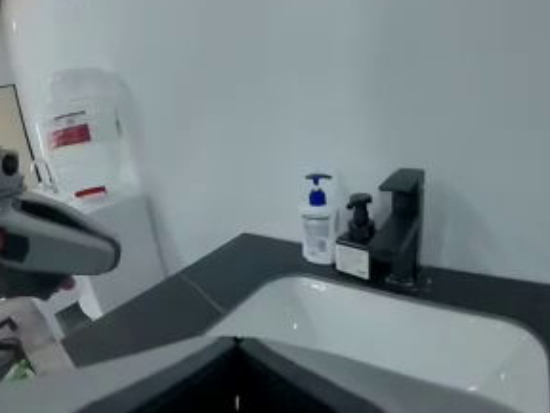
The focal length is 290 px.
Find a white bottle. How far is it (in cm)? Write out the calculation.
Location: (319, 217)
Endpoints: (318, 174), (318, 262)
Size in pixels = 262 - 174 = 88 px
Actual size ≈ 16.3 cm
Depth = focal length * actual size / size in pixels = 290 * 16.3 / 88 = 53.7 cm
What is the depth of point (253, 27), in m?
0.536
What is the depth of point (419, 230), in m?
0.390
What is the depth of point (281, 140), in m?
0.576
